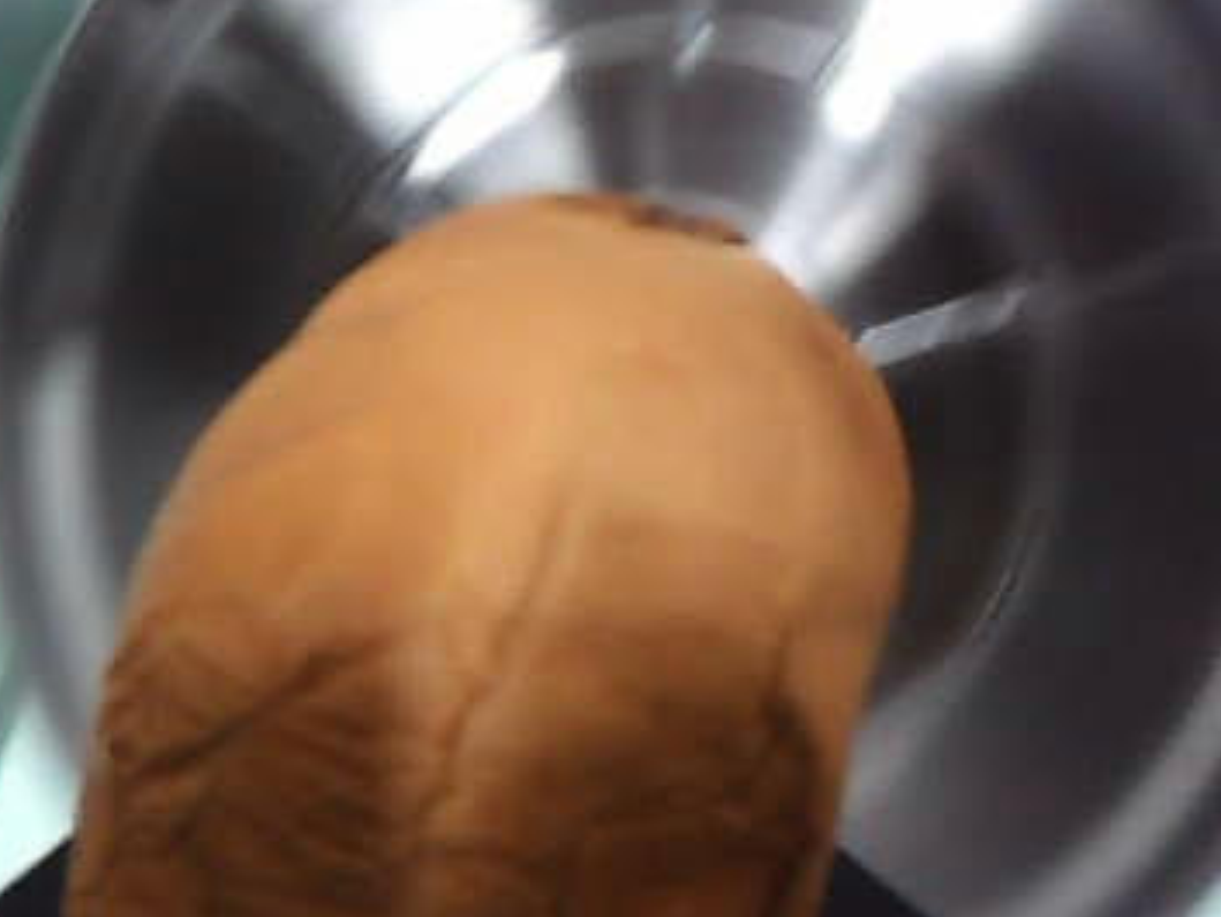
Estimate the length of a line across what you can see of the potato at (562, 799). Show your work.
Physical size: about 4.4 cm
Edges: (103, 696), (832, 860)
Size in the image = sqrt((832 - 103)^2 + (860 - 696)^2) = 747 px
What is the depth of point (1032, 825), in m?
0.173
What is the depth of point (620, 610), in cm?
8.4
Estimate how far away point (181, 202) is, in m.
0.195
